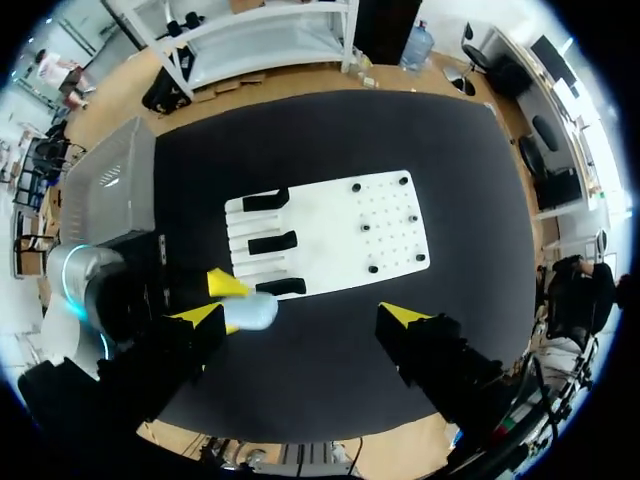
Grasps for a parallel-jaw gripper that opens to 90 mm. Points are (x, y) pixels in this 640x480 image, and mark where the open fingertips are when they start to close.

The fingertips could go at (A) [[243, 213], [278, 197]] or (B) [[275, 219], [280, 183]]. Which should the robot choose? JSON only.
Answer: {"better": "B", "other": "finger_hits_object"}

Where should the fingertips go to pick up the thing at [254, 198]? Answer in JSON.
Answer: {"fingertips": [[266, 189], [270, 218]]}

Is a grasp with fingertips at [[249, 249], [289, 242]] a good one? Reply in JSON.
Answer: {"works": false, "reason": "finger_hits_object"}

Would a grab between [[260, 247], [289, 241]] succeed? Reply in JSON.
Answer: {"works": false, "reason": "too_narrow"}

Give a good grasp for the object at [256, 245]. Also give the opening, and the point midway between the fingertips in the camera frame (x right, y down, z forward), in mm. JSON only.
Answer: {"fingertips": [[272, 230], [277, 259]], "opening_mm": 42, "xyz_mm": [-46, 16, 294]}

